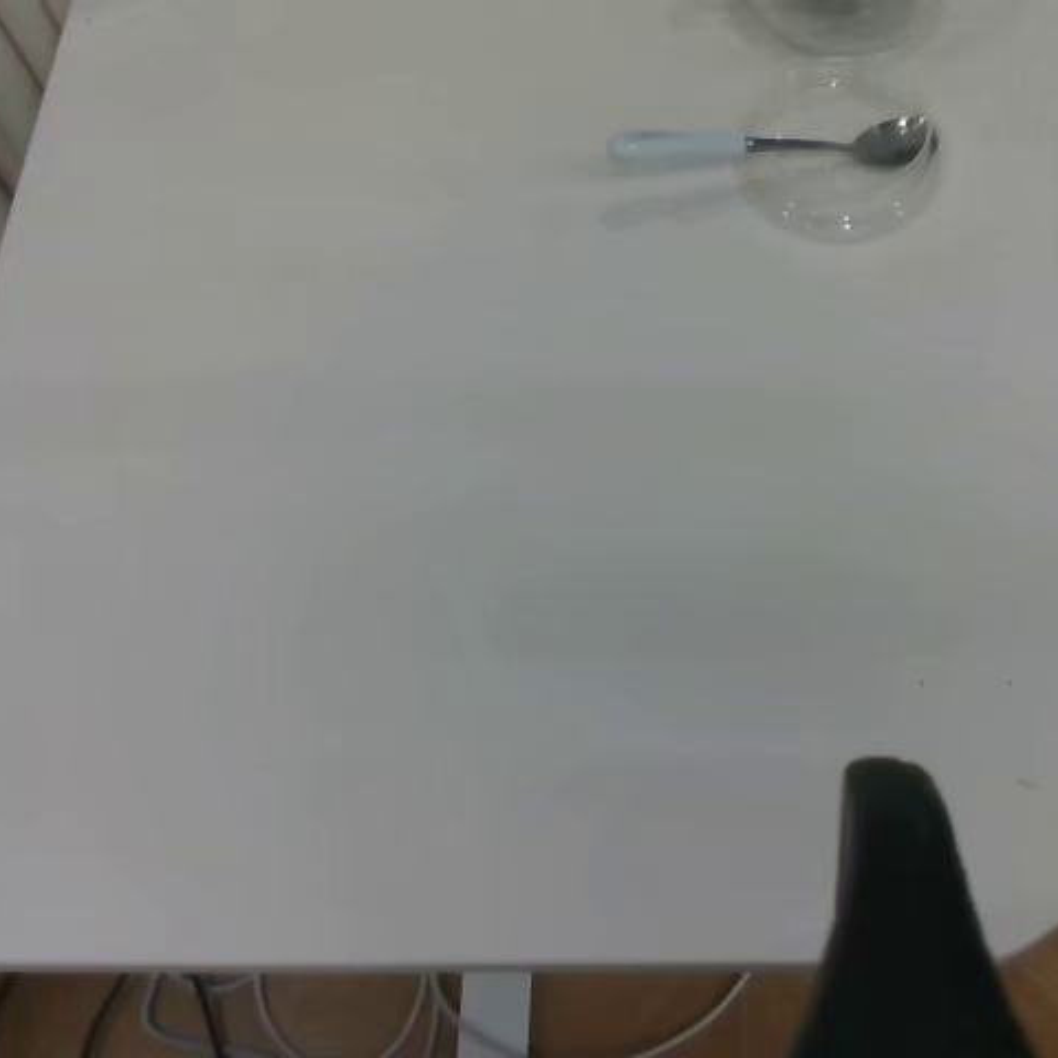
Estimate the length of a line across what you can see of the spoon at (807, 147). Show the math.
Physical size ≈ 14.0 cm
Edges: (611, 158), (935, 140)
Size in pixels = √((935 - 611)² + (158 - 140)²) = 324 px
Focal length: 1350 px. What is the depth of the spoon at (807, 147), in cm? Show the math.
Depth = focal length × physical size / size in pixels = 1350 × 14.0 / 324 = 58.3 cm
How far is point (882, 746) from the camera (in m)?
0.47
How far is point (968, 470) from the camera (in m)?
0.52
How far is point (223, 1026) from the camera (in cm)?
112.6
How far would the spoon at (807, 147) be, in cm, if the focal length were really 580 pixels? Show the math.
Depth = focal length × physical size / size in pixels = 580 × 14.0 / 324 = 25.1 cm
